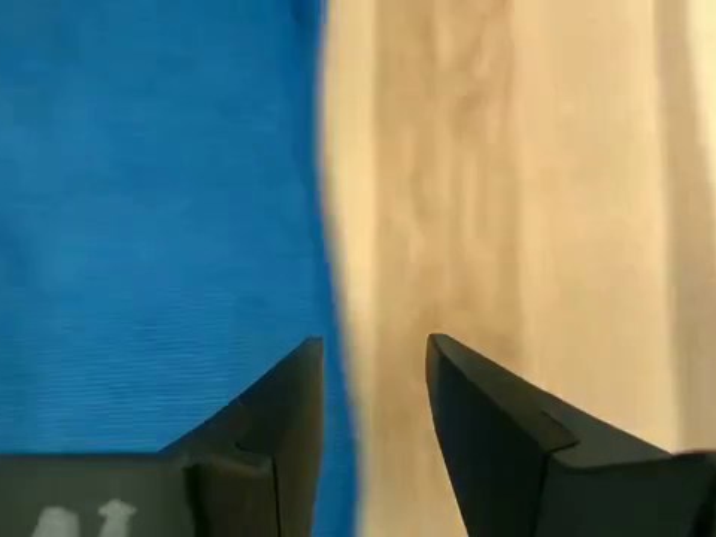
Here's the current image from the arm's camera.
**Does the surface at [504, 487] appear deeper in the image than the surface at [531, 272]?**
no

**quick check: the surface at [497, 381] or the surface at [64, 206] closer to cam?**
surface at [497, 381]

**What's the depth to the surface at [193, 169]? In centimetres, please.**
16.3

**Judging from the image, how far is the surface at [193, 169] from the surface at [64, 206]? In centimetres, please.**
5.0

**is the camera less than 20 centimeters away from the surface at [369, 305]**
yes

